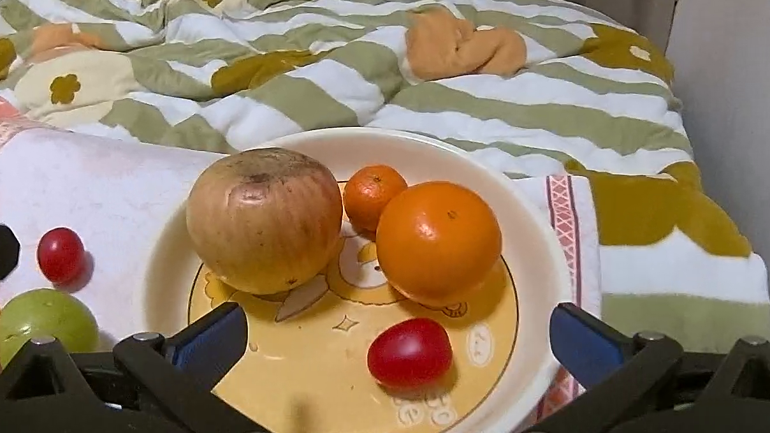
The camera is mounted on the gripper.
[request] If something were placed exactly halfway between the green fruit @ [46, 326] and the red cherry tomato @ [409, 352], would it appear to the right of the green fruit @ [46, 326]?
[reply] Yes
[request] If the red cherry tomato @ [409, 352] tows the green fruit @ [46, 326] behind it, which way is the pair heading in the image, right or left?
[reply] Right
